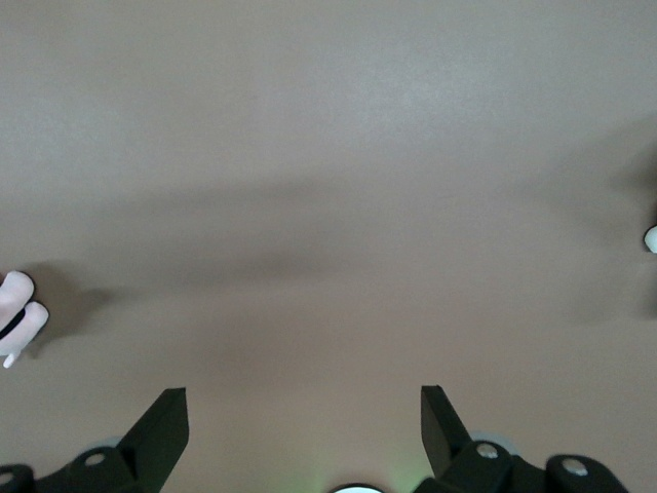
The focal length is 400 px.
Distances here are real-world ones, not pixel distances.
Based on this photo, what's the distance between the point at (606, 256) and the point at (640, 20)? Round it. Approx. 30 cm
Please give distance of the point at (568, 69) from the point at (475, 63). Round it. Approx. 12 cm
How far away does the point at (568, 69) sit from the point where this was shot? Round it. Approx. 50 cm
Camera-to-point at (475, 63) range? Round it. Approx. 50 cm
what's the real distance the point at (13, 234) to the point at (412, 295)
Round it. Approx. 59 cm
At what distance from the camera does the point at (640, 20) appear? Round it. Approx. 48 cm
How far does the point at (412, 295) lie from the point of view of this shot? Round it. Approx. 59 cm
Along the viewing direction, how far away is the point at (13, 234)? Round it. Approx. 58 cm
